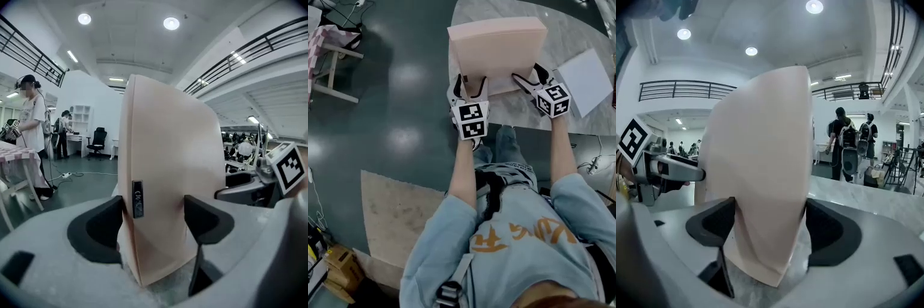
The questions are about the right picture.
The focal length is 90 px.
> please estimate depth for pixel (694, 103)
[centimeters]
268.0cm from the camera.
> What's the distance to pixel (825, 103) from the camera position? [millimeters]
2800mm from the camera.
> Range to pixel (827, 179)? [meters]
0.462m, roughly.
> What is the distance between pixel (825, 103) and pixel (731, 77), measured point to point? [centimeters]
Straight line: 465.0cm.
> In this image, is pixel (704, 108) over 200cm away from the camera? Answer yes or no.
yes
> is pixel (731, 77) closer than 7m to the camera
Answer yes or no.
yes
